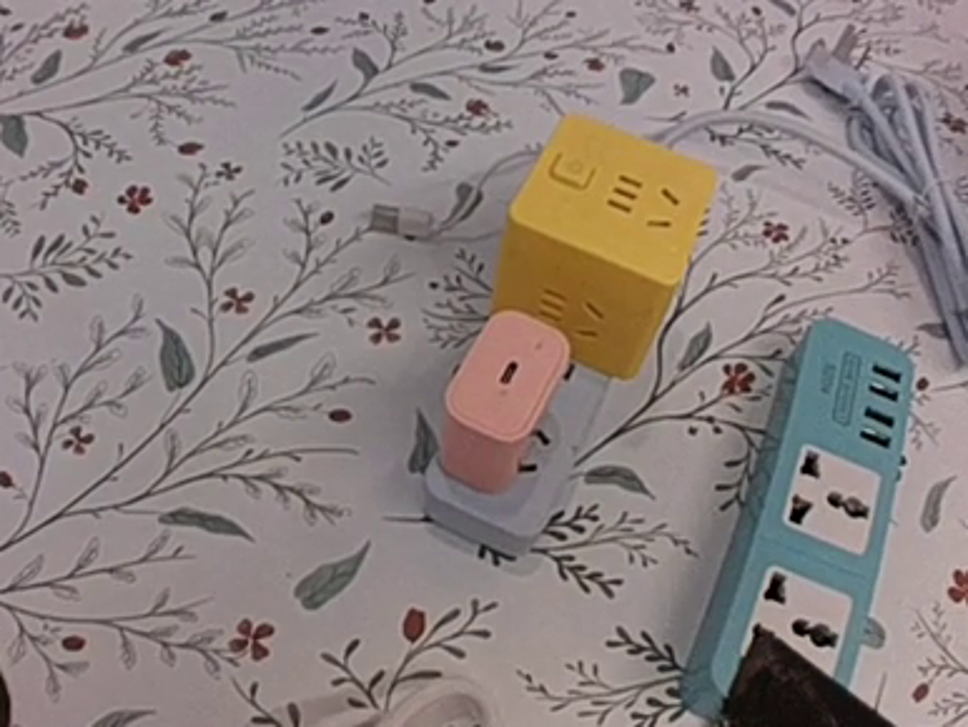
### Is the closest approach of the TCP's axis to the yellow cube socket within 1.4 inches?
No

### From the wrist camera view, is the teal power strip on the gripper's left side?
No

### If we only count the gripper's forward direction, how far is the pink plug from the fingertips? Roughly is fine. Reply in plain English.
That'd be 6 inches.

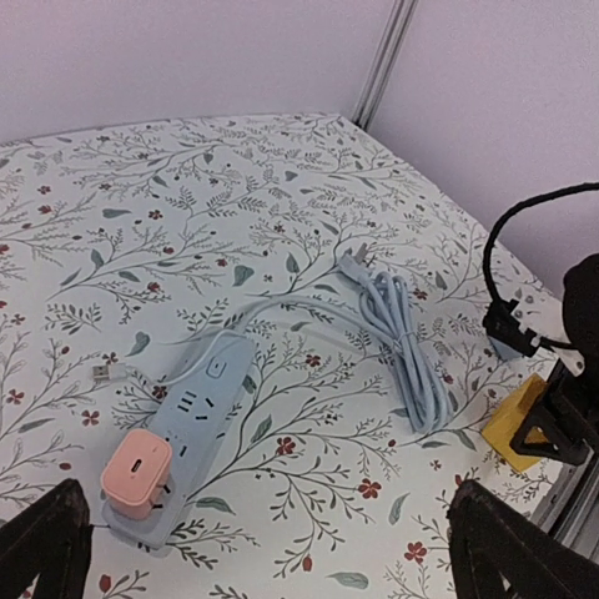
### From the wrist camera view, is the blue-grey power strip on the gripper's left side?
Yes

### If we only count the gripper's forward direction, how far is the blue-grey power strip from the fingertips? Roughly is fine. Reply in plain English.
That'd be 6 inches.

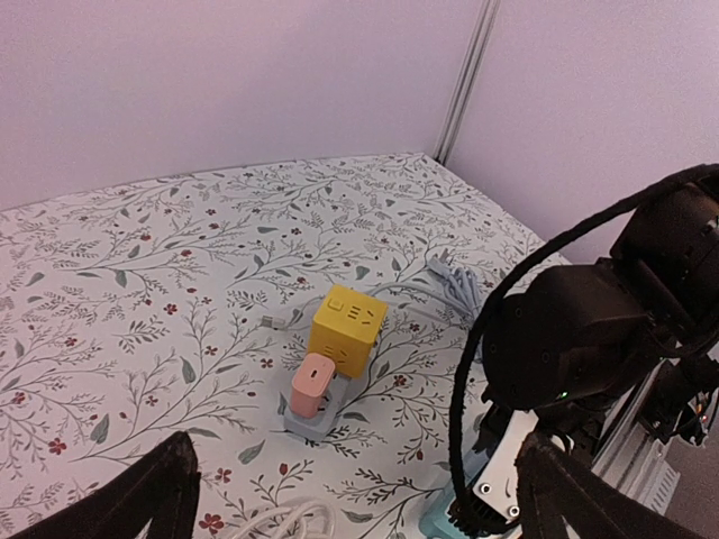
### From the wrist camera view, is the pink plug on the gripper's left side?
Yes

### If we only count the gripper's forward direction, how far is the yellow cube from the fingertips? Roughly is fine. Reply in plain English.
That'd be 9 inches.

